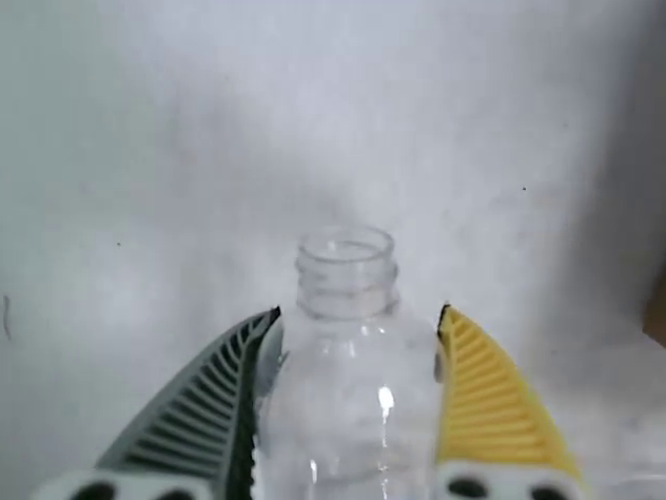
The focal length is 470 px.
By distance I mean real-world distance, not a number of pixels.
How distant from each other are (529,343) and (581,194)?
50mm

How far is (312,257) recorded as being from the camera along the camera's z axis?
150 mm

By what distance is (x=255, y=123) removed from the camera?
145 mm

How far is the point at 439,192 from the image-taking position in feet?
0.484

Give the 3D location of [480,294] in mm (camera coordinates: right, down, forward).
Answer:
(47, 14, 154)

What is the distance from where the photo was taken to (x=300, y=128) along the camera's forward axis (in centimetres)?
14.5

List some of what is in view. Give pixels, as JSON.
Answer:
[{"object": "clear bottle", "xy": [349, 365]}]

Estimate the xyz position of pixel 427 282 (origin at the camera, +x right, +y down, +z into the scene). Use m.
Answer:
(0.030, 0.010, 0.154)

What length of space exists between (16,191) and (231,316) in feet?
0.259

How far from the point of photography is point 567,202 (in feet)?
0.481

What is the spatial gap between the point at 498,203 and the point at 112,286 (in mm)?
128

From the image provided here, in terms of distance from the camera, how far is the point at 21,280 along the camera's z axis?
159 mm

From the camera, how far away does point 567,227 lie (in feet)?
0.486

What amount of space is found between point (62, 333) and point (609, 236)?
181 mm

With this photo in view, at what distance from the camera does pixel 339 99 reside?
0.143m
